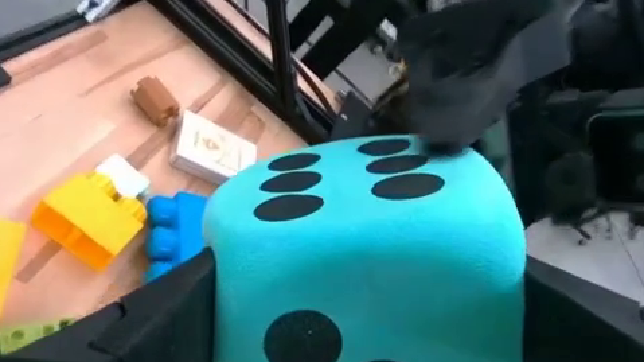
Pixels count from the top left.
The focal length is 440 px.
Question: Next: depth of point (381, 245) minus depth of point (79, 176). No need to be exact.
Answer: -25 cm

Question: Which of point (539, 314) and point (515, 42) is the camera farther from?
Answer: Point (515, 42)

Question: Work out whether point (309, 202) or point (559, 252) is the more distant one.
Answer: Point (559, 252)

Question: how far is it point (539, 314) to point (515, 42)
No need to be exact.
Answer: 10 cm

